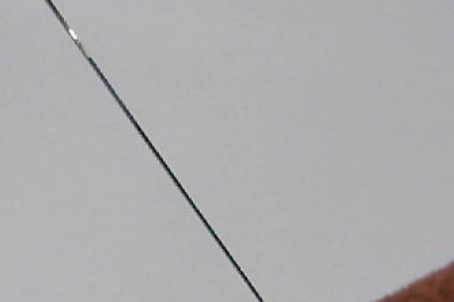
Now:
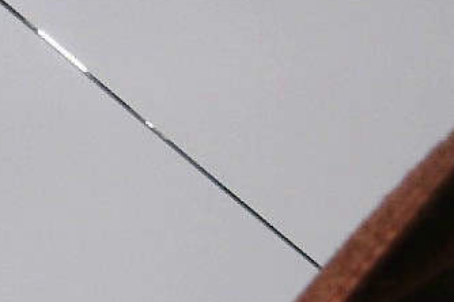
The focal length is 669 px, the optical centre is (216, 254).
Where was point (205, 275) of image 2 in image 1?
[103, 209]
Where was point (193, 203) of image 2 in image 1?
[109, 135]
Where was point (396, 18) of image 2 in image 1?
[346, 13]
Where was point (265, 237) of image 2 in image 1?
[171, 187]
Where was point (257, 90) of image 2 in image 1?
[200, 42]
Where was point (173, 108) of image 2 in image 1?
[112, 34]
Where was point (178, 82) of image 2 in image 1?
[124, 9]
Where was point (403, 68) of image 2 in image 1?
[339, 63]
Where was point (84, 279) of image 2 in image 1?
out of view
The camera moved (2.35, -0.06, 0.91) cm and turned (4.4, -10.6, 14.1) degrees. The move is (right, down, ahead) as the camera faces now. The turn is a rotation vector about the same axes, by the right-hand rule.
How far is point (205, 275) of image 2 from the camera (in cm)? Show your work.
Same point in image 1: (103, 209)
Lens distortion: small
Without the rotation = (103, 209) rotated by (-4.4, 10.6, -14.1) degrees = (226, 274)
Disparity in x = 226 - 205 = 21 px
Pixels from centre = 226 - 216 = 10 px
Depth = (focal length * move right - pixels from centre * move ahead) / disparity = (669 * 2.35 - 10 * 0.91) / 21 = (1572.15 - 9.1) / 21 = 1563.05 / 21 = 74.4 cm
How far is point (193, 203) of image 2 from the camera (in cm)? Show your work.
Same point in image 1: (109, 135)
Lens distortion: small
Without the rotation = (109, 135) rotated by (-4.4, 10.6, -14.1) degrees = (214, 202)
Disparity in x = 214 - 193 = 21 px
Pixels from centre = 214 - 216 = -2 px
Depth = (focal length * move right - pixels from centre * move ahead) / disparity = (669 * 2.35 - (-2) * 0.91) / 21 = (1572.15 - (-1.82)) / 21 = 1573.97 / 21 = 75.0 cm
